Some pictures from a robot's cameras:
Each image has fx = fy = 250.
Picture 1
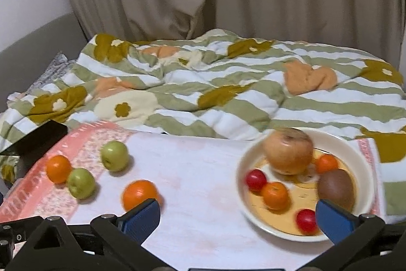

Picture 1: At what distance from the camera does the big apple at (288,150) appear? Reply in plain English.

Along the camera's viewing axis, the big apple at (288,150) is 33.3 cm out.

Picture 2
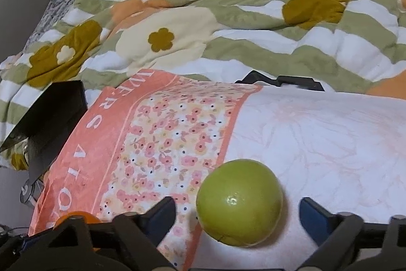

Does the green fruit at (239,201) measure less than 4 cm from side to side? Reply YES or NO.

NO

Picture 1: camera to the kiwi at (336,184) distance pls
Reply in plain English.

The z-distance from the camera to the kiwi at (336,184) is 30.4 cm.

